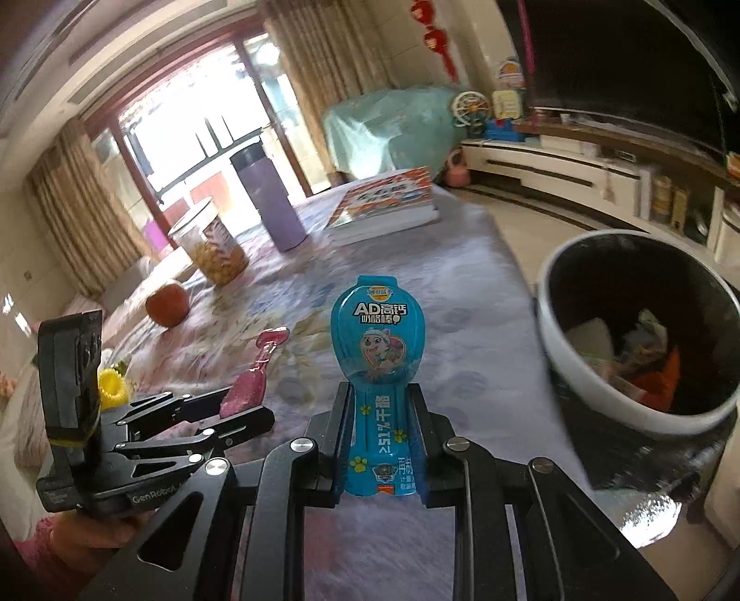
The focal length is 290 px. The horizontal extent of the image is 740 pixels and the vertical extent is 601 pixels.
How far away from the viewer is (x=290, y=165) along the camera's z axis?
2.149m

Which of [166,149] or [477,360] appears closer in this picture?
[477,360]

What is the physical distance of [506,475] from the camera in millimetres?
66

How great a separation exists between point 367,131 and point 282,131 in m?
0.914

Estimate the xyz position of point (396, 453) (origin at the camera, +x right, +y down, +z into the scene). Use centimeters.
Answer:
(0.8, 5.2, 10.1)

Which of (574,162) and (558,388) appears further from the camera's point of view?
(574,162)

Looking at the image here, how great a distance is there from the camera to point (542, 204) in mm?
1198

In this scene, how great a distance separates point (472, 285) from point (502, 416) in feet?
0.396

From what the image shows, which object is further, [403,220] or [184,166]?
[184,166]

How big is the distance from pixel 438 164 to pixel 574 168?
839 mm

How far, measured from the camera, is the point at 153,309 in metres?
0.395

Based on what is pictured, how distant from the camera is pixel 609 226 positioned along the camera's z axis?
2.958 ft

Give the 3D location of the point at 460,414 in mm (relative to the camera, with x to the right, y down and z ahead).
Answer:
(50, 57, 156)

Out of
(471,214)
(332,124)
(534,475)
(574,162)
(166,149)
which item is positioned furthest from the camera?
(166,149)

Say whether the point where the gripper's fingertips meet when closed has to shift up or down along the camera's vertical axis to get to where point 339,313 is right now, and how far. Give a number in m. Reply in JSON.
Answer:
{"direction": "up", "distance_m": 0.038}

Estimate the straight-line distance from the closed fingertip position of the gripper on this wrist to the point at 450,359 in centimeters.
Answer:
7.7

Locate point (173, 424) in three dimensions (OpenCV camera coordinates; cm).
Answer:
(-14.4, 7.6, 15.6)

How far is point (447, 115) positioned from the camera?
4.587ft

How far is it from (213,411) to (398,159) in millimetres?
1639

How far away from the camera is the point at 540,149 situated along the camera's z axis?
1.035 metres

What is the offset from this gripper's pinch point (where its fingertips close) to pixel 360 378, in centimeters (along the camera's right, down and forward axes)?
(-0.7, -1.2, -1.5)

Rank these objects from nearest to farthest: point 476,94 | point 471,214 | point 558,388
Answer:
point 558,388 → point 471,214 → point 476,94

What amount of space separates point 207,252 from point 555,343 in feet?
1.606

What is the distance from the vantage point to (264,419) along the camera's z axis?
15.2 cm

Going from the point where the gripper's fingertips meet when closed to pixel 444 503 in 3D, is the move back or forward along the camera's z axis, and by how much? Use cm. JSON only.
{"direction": "back", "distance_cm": 6.4}

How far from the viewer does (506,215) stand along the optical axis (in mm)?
1248

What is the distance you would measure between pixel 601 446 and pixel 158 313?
0.592m
